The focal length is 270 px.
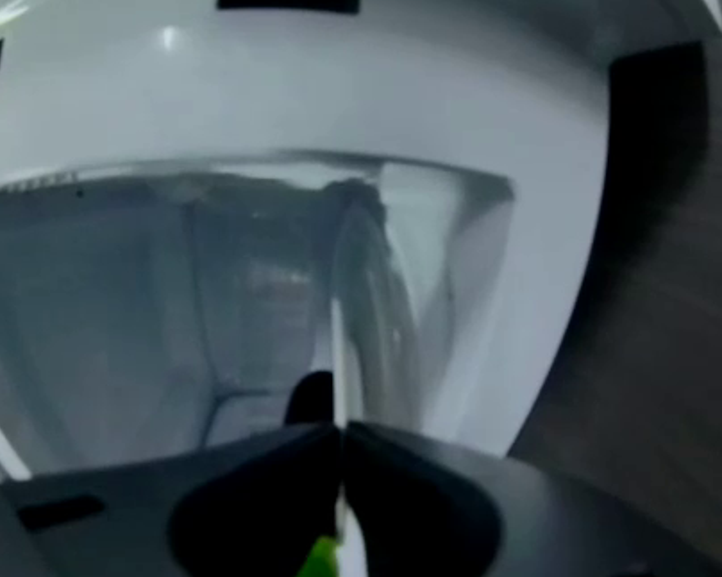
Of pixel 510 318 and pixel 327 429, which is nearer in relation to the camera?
pixel 510 318

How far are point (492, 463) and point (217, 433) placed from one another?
0.337 metres

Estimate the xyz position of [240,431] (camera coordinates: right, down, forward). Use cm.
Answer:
(-15.3, 18.4, 30.0)

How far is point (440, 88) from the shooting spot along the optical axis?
0.045 m

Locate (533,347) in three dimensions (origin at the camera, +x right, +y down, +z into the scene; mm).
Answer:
(53, 18, 75)

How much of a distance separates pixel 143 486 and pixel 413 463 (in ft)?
0.224

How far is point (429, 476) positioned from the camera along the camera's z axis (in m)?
0.061

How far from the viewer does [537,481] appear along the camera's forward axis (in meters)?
0.052

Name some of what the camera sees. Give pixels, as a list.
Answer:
- thin white plate [351,551]

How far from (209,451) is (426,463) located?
60mm

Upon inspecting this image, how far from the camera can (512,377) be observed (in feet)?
0.255

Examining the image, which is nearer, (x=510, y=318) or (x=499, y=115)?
(x=499, y=115)

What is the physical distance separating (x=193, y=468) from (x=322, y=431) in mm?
50

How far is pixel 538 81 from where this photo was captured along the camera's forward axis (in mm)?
45

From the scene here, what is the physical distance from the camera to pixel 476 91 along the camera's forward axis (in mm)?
46

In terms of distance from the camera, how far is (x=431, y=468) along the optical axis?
2.49 inches

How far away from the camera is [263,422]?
1.035ft
